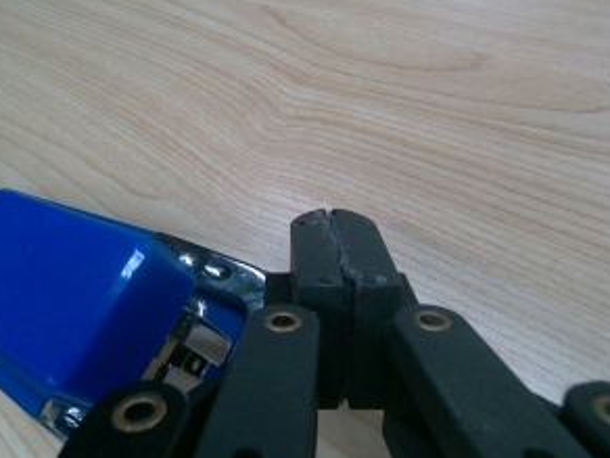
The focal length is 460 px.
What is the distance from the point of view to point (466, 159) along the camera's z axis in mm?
129

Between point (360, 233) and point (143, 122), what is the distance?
11.9cm

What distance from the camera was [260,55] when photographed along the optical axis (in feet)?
0.584

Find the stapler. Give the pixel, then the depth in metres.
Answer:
(40, 281), 0.096 metres

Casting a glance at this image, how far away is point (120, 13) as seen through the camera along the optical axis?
224 mm

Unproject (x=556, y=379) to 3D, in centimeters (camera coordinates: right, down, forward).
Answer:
(5.2, 3.1, 9.6)

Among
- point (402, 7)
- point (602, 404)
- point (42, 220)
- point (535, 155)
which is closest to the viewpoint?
point (602, 404)

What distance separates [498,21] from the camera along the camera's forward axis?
0.507ft

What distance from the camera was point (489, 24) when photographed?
15.5 centimetres

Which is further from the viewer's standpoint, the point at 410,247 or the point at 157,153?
the point at 157,153

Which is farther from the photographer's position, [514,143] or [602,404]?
[514,143]

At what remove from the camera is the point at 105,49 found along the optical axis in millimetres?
210

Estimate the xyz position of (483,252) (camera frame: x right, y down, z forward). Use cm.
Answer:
(4.4, 0.6, 11.4)

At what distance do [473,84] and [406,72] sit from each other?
22mm

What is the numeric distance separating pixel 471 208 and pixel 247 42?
0.381ft

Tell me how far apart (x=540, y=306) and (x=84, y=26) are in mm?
239

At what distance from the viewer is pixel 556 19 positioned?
14.9 centimetres

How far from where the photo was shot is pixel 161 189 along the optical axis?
0.501 ft
